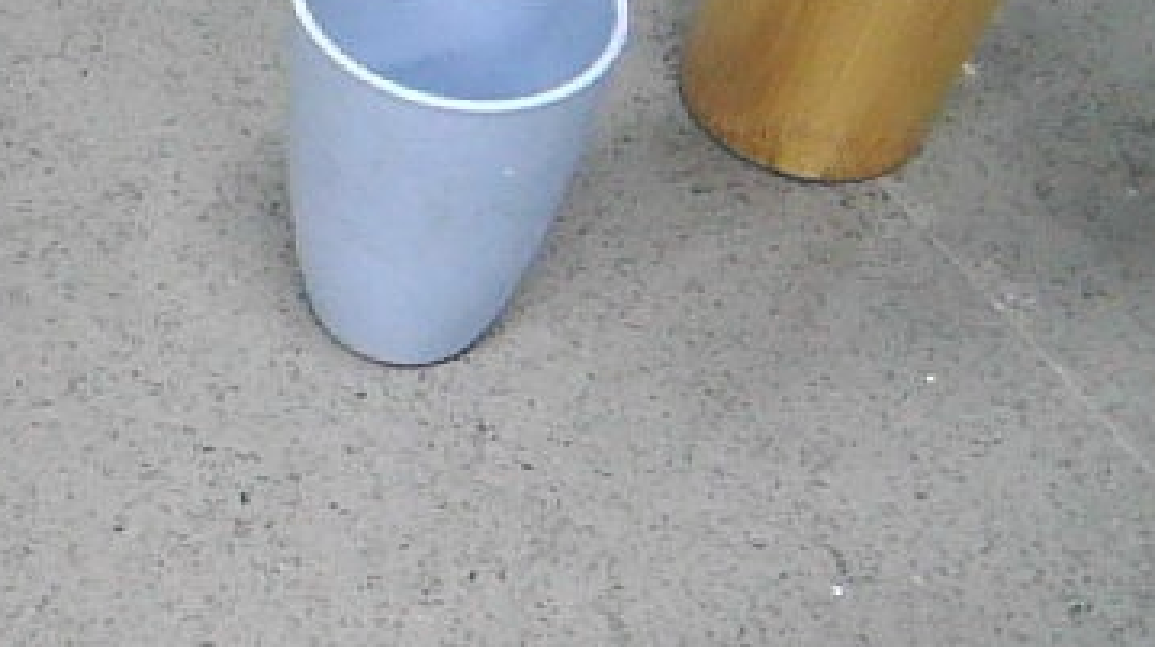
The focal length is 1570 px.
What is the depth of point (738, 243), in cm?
47.6
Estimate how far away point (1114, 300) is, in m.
0.48
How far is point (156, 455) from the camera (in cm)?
41.2
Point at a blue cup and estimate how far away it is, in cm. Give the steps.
Position in the image: (464, 14)
Opposite edges: (291, 122), (593, 122)
Size in the image = 593 - 291 = 302 px
True size: about 7.0 cm
Distance from the camera = focal length * true size / size in the image = 1570 * 7.0 / 302 = 36.4 cm
